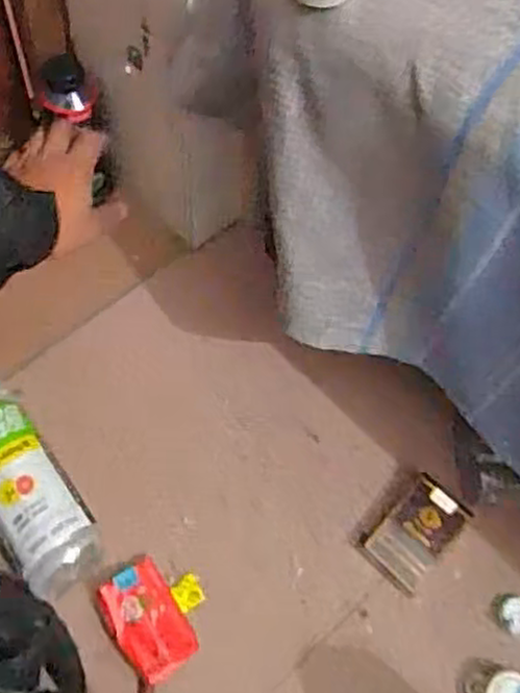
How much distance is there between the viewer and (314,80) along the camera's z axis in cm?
49.4

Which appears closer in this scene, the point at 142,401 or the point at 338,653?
the point at 338,653

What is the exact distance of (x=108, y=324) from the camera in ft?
2.702

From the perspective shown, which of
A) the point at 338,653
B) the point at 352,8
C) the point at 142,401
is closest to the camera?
the point at 352,8

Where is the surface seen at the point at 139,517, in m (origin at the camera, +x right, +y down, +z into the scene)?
(-0.119, 0.156, 0.751)

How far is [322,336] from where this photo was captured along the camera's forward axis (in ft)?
2.105

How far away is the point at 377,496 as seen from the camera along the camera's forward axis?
75.6 centimetres

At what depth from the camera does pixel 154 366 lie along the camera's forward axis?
0.816 m

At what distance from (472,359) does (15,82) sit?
537 millimetres

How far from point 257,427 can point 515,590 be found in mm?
258

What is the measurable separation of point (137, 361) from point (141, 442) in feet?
0.283

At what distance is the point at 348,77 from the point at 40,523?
1.464 ft

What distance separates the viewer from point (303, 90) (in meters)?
0.501

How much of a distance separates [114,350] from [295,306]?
0.269 m

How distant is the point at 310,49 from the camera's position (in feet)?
1.579

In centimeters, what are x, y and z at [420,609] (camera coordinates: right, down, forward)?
(13.1, 21.5, 72.8)

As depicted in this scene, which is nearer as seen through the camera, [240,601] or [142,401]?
[240,601]

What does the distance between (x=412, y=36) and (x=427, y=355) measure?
0.265 meters

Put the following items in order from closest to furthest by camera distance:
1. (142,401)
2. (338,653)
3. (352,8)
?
1. (352,8)
2. (338,653)
3. (142,401)

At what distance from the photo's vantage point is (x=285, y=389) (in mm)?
805

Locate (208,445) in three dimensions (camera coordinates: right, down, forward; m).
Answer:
(-0.055, 0.093, 0.786)

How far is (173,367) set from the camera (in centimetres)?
81.6
